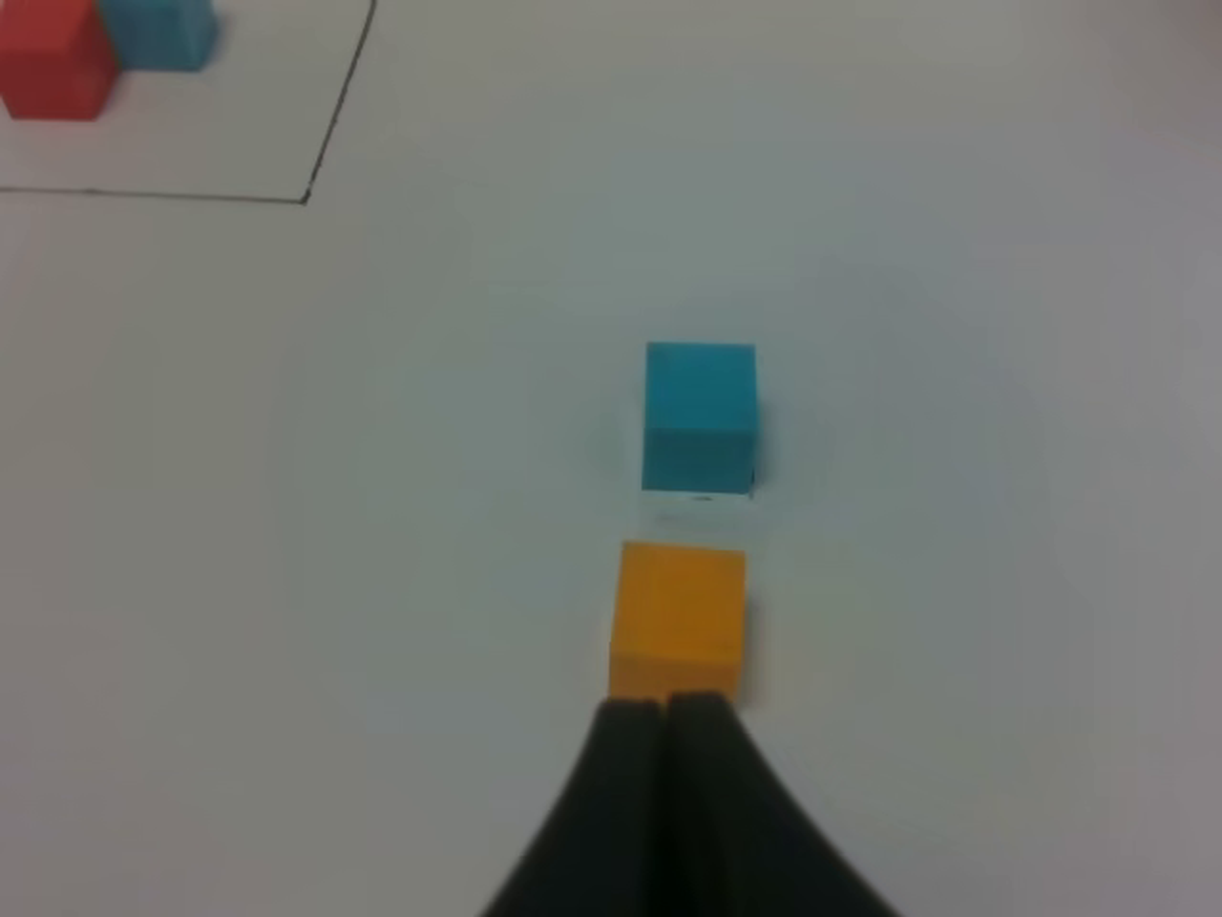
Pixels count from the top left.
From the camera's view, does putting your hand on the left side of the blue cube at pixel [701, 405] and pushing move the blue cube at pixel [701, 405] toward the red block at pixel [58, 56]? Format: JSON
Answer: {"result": "no"}
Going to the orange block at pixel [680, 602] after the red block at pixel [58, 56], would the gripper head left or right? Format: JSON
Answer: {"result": "right"}
